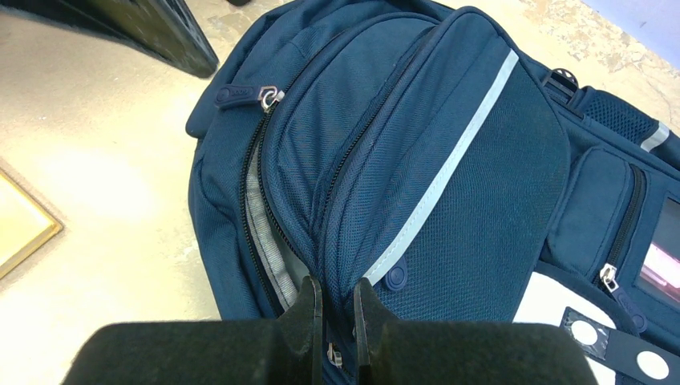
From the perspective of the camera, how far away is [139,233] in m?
0.246

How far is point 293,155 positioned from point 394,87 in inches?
2.55

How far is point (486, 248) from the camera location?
19.4cm

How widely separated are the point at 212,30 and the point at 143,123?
105mm

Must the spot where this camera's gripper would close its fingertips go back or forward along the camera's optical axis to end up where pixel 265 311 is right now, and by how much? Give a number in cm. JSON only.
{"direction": "forward", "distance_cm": 3.3}

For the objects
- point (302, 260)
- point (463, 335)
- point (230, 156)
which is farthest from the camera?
point (230, 156)

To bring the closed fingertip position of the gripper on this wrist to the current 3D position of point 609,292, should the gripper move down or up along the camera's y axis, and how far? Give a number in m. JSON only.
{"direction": "down", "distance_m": 0.027}

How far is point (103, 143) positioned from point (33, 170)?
48 millimetres

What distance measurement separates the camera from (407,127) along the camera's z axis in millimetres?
174

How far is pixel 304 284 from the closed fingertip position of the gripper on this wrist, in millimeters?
25

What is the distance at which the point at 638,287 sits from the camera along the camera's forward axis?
0.233 metres

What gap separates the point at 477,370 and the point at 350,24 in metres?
0.232

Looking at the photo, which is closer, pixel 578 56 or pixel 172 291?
pixel 172 291

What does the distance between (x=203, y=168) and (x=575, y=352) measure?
0.590ft

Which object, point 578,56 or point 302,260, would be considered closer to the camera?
point 302,260

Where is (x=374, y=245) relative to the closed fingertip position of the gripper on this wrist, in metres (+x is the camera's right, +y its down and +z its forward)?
(0.014, -0.015, 0.004)

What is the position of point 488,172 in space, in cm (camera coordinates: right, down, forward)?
(8.5, -1.4, 20.7)

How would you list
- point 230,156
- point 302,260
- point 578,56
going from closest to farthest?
1. point 302,260
2. point 230,156
3. point 578,56

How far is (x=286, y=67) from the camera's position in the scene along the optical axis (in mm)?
188

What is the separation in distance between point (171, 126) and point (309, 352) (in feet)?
0.851

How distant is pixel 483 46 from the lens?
230mm

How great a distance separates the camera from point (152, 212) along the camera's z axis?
0.827ft

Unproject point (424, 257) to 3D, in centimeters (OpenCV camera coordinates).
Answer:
(3.9, 3.0, 17.2)

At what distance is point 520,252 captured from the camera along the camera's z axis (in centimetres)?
20.7

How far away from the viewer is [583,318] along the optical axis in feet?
0.685

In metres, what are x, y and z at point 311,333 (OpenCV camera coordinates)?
(-0.008, 0.032, 0.081)

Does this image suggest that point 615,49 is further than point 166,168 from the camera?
Yes
